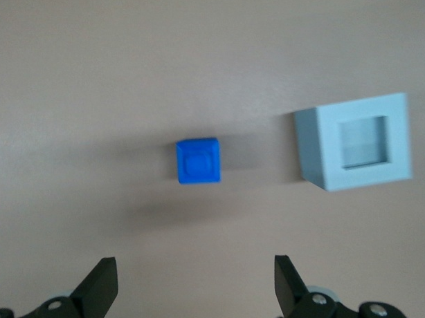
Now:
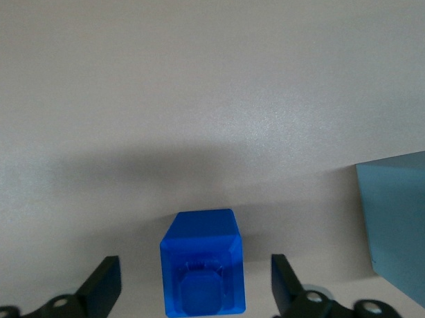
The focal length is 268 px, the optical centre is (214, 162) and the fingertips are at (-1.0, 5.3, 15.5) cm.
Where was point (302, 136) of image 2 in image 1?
[260, 93]
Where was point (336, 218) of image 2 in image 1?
[280, 145]
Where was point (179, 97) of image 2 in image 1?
[185, 65]
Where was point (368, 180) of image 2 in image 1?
[298, 120]
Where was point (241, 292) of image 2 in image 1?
[217, 170]
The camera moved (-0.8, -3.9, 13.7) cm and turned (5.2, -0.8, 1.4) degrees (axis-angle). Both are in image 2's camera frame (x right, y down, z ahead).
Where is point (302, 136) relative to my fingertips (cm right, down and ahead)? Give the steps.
Match in image 1: (260, 93)
Lens distortion: small
With the camera's turn undone = (260, 93) rotated by (-5.2, 0.8, -1.4) degrees = (262, 117)
Shift in x = 262 − 302 = -40 px
Pixels from centre = 262 − 214 = 48 px
Depth = (focal length × move right − pixels from centre × move ahead) ÷ shift = (268 × (-0.8) − 48 × 13.7) ÷ (-40) = (-214.4 − 657.6) ÷ (-40) = -872 ÷ (-40) = 21.8 cm
Right of the camera = (x − centre x) × depth ÷ focal length = (302 − 214) × 21.8 ÷ 268 = 7.2 cm
Down from the camera = (y − centre y) × depth ÷ focal length = (136 − 162) × 21.8 ÷ 268 = -2.1 cm
Offset = (right, down, depth) − fingertips = (7.2, -2.1, 21.8) − (-1.0, 5.3, 15.5) = (8.2, -7.4, 6.3) cm
Would closing now pinch that exact spot? no
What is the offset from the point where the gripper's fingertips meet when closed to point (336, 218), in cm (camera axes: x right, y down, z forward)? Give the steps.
Match in image 1: (280, 145)
Lens distortion: small
With the camera's turn undone = (280, 145) rotated by (-5.2, 0.8, -1.4) degrees = (284, 168)
Shift in x = 284 − 336 = -52 px
Pixels from centre = 284 − 214 = 70 px
Depth = (focal length × move right − pixels from centre × move ahead) ÷ shift = (268 × (-0.8) − 70 × 13.7) ÷ (-52) = (-214.4 − 959) ÷ (-52) = -1173.4 ÷ (-52) = 22.6 cm
Right of the camera = (x − centre x) × depth ÷ focal length = (336 − 214) × 22.6 ÷ 268 = 10.3 cm
Down from the camera = (y − centre y) × depth ÷ focal length = (218 − 162) × 22.6 ÷ 268 = 4.7 cm
Offset = (right, down, depth) − fingertips = (10.3, 4.7, 22.6) − (-1.0, 5.3, 15.5) = (11.3, -0.6, 7.1) cm
Would closing now pinch that exact spot? no
